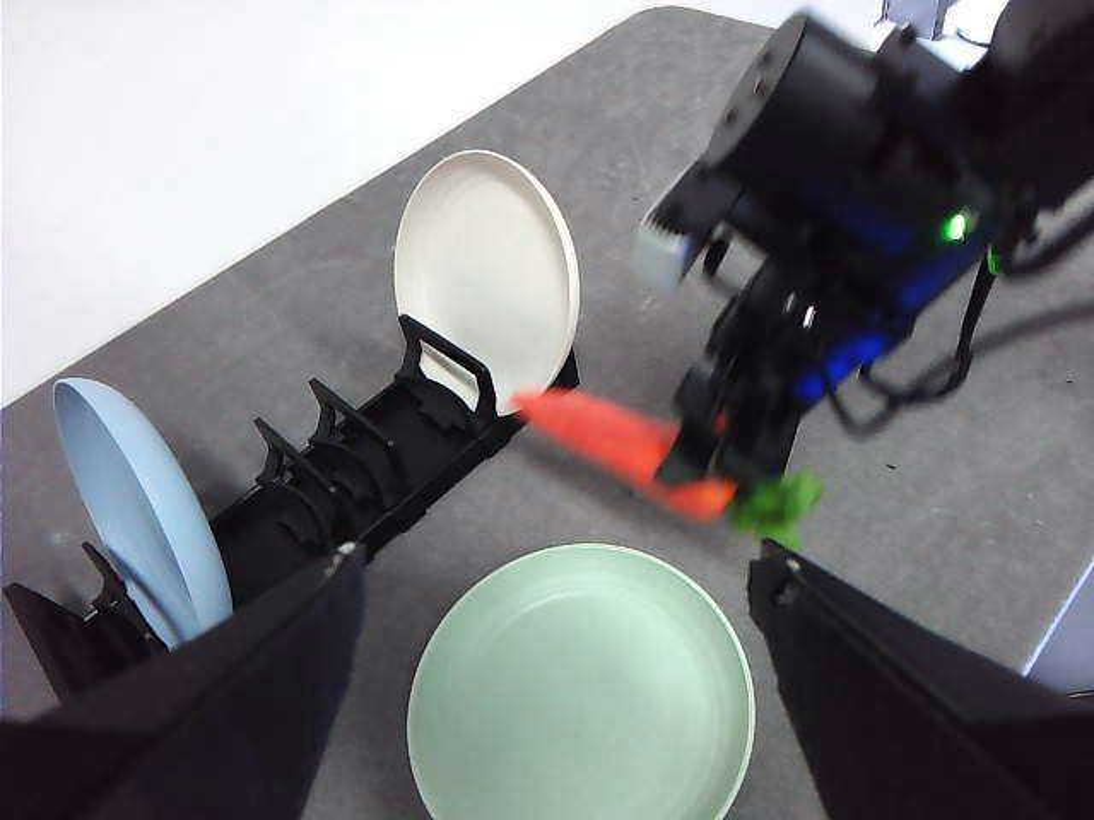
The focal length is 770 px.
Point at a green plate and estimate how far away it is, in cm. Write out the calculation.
Pixel: (583, 691)
Edges: (414, 682), (751, 682)
Size in pixels = 751 - 414 = 337 px
Physical size ~ 20.1 cm
Depth = focal length * physical size / size in pixels = 770 * 20.1 / 337 = 45.9 cm
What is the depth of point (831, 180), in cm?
29.5
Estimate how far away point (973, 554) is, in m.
0.49
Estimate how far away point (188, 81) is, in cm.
73.2
